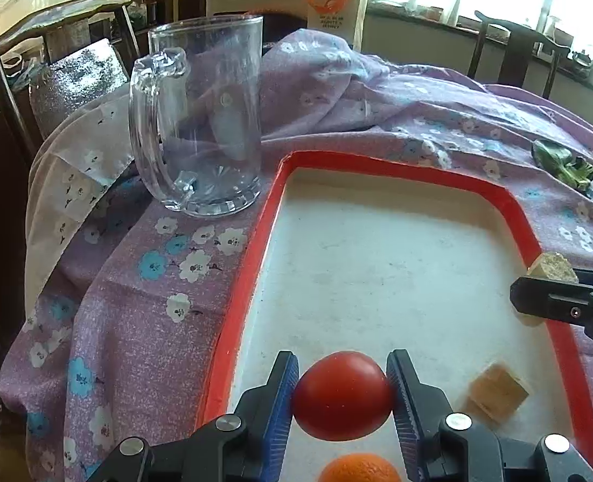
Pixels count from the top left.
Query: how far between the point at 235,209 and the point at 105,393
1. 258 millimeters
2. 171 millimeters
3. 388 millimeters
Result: 2.
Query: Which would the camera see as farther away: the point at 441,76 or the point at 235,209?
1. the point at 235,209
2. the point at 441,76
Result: 2.
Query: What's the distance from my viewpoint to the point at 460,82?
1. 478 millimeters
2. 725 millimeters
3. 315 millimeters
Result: 2.
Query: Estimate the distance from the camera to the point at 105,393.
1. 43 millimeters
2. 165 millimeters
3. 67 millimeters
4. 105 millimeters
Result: 2.
